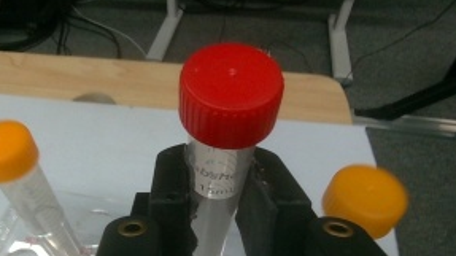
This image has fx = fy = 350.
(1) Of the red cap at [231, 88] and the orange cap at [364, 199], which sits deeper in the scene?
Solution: the orange cap
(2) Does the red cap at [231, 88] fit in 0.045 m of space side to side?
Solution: yes
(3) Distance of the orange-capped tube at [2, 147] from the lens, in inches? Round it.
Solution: approximately 5 in
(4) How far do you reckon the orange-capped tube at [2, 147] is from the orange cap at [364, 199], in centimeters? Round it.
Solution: approximately 11 cm
